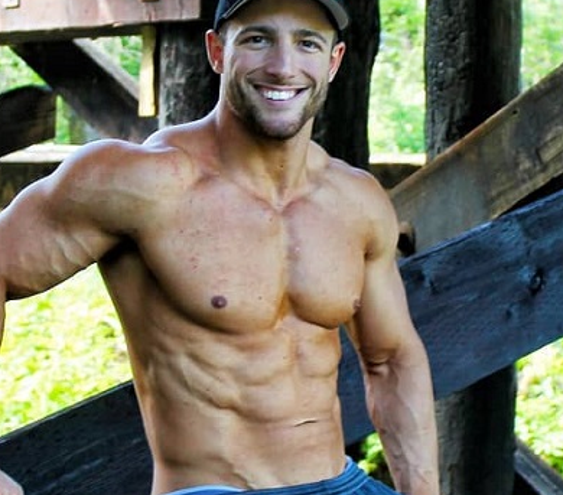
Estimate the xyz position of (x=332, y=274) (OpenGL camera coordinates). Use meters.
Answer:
(0.09, -0.05, -2.78)

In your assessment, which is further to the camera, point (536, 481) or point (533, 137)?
point (536, 481)

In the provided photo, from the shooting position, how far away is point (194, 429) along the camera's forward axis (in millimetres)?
2653

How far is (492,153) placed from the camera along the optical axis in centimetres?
363

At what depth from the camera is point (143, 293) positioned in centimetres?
266

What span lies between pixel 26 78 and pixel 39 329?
8.14 meters

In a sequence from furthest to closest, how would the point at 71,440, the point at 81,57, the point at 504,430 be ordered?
1. the point at 81,57
2. the point at 504,430
3. the point at 71,440

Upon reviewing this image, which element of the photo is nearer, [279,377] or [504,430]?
[279,377]

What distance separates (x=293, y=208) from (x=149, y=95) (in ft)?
6.24

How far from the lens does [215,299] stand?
2637 mm

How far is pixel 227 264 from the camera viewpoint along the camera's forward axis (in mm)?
2651

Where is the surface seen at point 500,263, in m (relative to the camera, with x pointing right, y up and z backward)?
(0.44, -0.03, -3.31)

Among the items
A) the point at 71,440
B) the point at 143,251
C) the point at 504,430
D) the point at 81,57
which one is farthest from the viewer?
the point at 81,57

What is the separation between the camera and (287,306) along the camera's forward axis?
8.98 feet

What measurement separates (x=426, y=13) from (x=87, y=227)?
2.02m

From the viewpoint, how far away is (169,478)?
105 inches

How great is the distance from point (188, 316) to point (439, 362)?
0.85 metres

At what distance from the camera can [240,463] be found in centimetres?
265

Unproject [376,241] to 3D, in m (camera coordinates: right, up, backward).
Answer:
(0.17, 0.01, -2.89)

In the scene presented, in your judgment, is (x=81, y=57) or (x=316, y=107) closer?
(x=316, y=107)

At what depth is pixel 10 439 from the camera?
3.13 m

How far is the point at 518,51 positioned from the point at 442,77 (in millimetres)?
242

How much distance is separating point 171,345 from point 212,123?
380 millimetres
